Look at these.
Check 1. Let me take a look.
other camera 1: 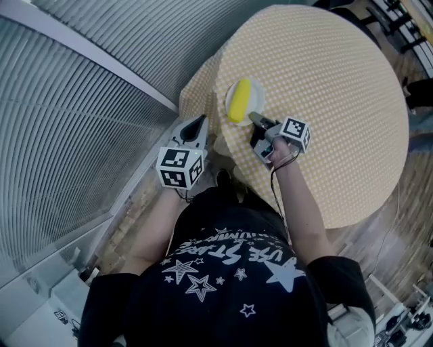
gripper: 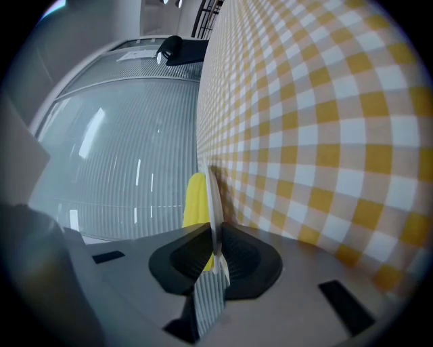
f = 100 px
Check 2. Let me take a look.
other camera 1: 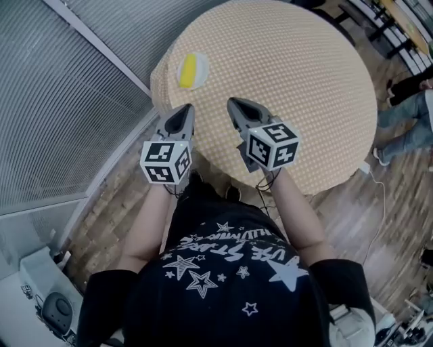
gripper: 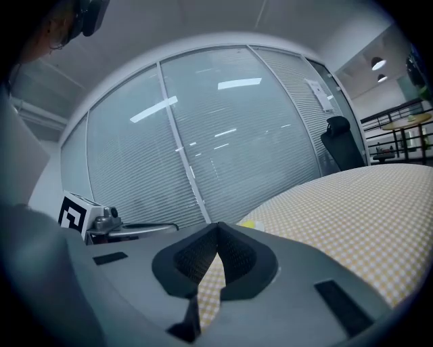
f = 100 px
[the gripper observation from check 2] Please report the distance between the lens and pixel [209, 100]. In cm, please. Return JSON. {"estimate_cm": 70.5}
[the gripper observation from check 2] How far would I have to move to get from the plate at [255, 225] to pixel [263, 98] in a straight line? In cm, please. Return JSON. {"estimate_cm": 94.9}
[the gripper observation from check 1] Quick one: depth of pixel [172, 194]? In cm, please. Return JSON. {"estimate_cm": 43.5}
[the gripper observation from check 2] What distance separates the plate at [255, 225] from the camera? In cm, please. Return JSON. {"estimate_cm": 39.4}
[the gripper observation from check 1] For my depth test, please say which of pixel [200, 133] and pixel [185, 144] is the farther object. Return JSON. {"estimate": "pixel [185, 144]"}
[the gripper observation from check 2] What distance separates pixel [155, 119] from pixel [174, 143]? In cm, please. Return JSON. {"estimate_cm": 28.0}
